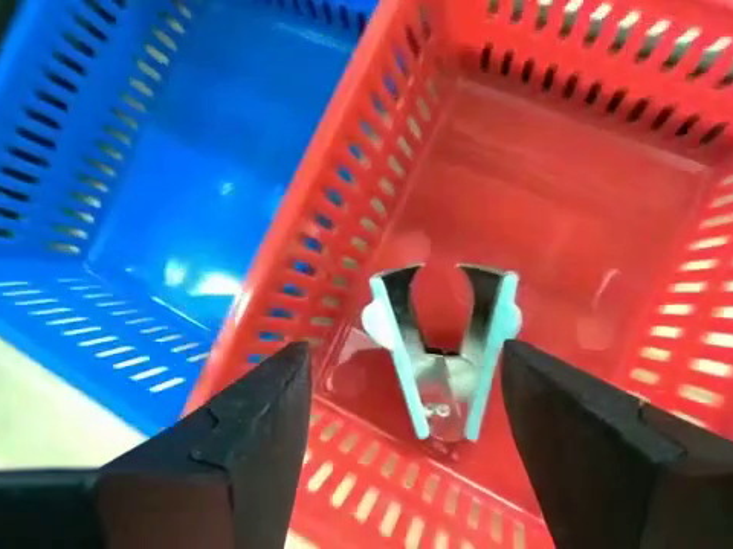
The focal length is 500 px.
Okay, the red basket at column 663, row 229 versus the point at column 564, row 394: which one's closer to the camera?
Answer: The point at column 564, row 394.
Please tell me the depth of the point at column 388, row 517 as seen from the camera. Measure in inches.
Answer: 4.9 inches.
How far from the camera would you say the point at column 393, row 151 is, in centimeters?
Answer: 15.2 centimeters.
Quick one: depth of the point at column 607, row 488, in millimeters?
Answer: 68 millimeters.
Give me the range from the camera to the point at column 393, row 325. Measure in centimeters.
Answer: 13.9 centimeters.
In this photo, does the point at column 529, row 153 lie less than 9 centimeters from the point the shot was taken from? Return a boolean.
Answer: False
